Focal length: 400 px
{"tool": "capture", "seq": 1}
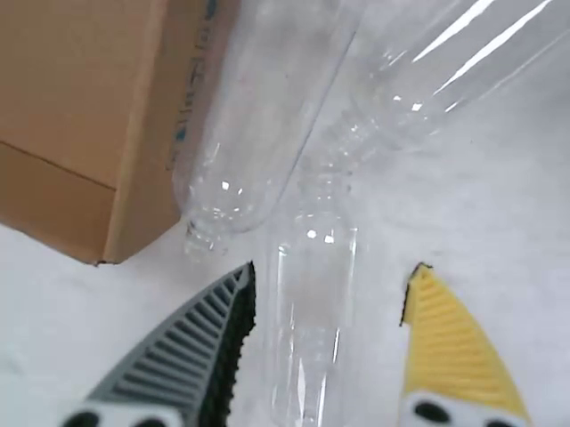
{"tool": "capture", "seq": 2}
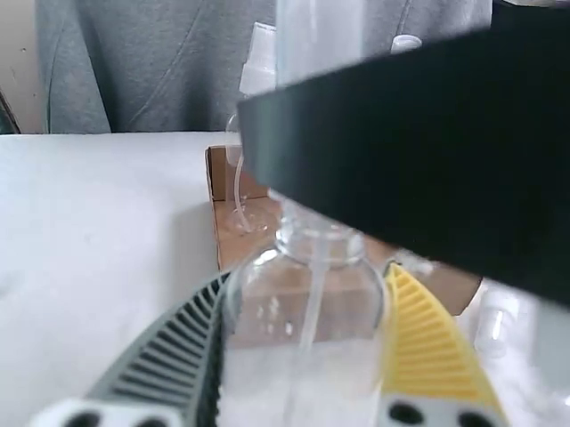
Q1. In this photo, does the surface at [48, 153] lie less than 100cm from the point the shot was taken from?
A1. yes

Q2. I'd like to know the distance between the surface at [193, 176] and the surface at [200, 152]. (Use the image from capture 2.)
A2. 5.3cm

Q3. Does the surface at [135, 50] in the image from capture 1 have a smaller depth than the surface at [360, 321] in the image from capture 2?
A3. no

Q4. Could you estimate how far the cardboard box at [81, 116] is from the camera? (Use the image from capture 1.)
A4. 20.0cm

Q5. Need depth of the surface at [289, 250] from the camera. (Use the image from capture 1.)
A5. 18.9cm

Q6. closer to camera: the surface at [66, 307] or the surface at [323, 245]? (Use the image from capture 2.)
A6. the surface at [323, 245]

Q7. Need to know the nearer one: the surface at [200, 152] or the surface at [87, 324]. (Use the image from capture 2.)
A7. the surface at [87, 324]

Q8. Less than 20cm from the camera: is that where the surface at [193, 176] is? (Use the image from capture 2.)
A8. no

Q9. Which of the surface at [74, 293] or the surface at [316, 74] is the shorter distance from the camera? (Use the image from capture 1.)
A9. the surface at [316, 74]

